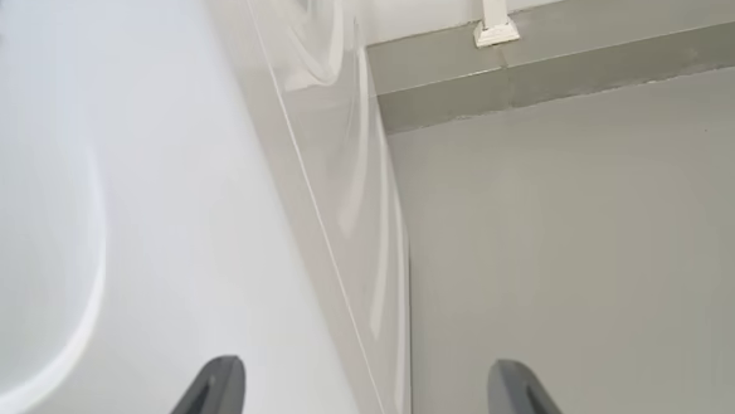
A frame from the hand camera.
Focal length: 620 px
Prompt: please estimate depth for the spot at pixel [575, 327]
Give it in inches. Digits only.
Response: 23.9

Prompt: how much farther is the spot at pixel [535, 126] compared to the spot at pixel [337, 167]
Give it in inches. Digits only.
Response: 22.5

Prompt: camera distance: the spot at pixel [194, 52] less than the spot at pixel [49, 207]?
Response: Yes.

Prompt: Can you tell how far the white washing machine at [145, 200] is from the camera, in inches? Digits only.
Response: 10.6

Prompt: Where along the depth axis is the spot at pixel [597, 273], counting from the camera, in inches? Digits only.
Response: 26.2

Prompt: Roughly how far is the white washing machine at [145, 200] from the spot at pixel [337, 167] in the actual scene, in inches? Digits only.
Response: 5.5

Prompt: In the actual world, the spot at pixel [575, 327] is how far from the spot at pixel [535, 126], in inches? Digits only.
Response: 16.6

